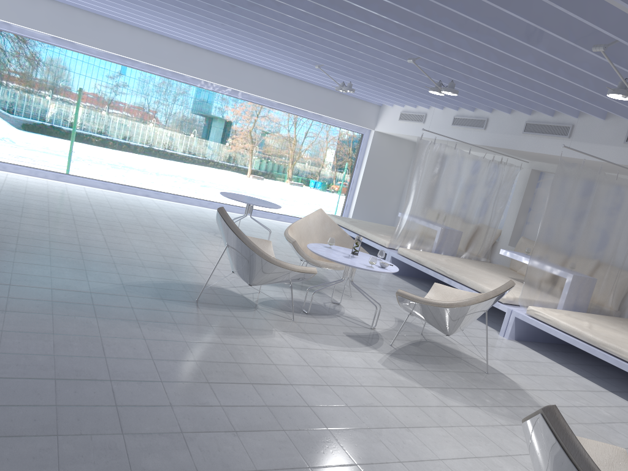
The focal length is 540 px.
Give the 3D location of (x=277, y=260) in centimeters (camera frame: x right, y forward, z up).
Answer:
(-27, 401, -19)

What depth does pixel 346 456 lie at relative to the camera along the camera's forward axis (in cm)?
253

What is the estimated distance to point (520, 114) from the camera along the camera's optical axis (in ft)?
23.2

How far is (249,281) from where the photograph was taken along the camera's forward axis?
13.8 feet

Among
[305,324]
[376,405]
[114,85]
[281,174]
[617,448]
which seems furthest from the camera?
[281,174]

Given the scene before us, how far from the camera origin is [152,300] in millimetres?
3970

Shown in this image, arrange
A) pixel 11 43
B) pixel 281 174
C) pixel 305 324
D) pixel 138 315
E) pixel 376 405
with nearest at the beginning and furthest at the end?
1. pixel 376 405
2. pixel 138 315
3. pixel 305 324
4. pixel 11 43
5. pixel 281 174

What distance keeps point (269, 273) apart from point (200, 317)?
1.97ft

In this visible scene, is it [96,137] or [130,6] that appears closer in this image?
[130,6]

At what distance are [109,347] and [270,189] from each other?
8483 mm

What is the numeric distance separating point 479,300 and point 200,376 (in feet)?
7.00

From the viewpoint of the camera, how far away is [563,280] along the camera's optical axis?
571 centimetres

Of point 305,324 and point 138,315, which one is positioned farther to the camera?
point 305,324

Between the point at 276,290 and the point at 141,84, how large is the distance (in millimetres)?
6322

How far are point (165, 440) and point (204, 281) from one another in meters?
2.55

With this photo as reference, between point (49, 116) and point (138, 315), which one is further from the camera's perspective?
point (49, 116)

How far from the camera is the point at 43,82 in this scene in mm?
9112

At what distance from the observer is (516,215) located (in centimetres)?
815

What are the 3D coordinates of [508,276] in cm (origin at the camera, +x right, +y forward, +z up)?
(251, 705, -53)

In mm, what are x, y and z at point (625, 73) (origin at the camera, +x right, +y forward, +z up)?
(2557, 4460, 1325)

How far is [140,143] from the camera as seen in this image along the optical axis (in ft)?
32.8

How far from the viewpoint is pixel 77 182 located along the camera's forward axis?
8200mm

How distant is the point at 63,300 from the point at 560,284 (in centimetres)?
472
